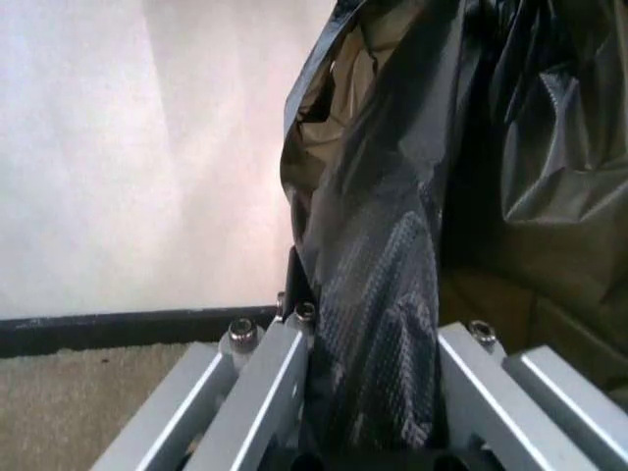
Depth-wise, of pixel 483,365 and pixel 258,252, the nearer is pixel 483,365.
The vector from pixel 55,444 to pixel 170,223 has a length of 245 mm.
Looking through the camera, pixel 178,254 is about 403 mm away.
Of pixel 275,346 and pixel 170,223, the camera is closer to pixel 275,346.
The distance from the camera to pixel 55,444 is 380 mm.
